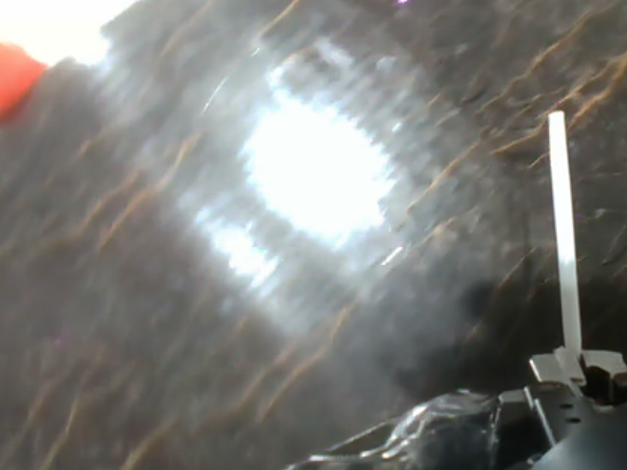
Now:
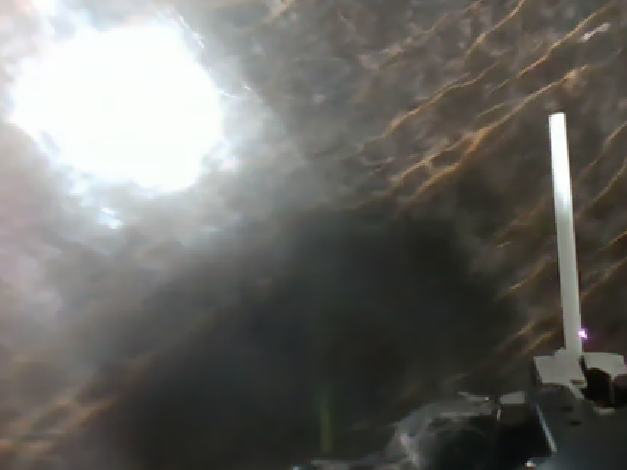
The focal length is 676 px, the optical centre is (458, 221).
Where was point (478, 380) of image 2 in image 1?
out of view
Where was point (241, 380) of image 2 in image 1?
[426, 323]
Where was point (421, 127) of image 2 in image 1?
[564, 61]
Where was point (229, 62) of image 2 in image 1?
[378, 27]
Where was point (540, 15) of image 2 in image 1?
out of view
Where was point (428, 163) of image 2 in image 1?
[576, 95]
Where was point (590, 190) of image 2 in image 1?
out of view
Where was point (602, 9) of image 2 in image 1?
out of view
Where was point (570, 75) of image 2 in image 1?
out of view
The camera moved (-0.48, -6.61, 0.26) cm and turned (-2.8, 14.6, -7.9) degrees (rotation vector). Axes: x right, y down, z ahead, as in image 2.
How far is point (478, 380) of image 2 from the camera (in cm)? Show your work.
Match in image 1: out of view, so can't triangulate
Estimated depth ≈ 49.2 cm
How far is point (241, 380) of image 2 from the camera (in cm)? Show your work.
Match in image 1: (426, 323)
Lens distortion: small
With the camera's turn undone = (426, 323) rotated by (2.8, -14.6, 7.9) degrees = (236, 276)
Parallax in y = 276 − 380 = -104 px
Pixels from centre = 276 − 221 = 55 px
Depth = (focal length × move down − pixels from centre × move ahead) ÷ parallax = (676 × (-6.61) − 55 × 0.26) ÷ (-104) = (-4468.36 − 14.3) ÷ (-104) = -4482.66 ÷ (-104) = 43.1 cm
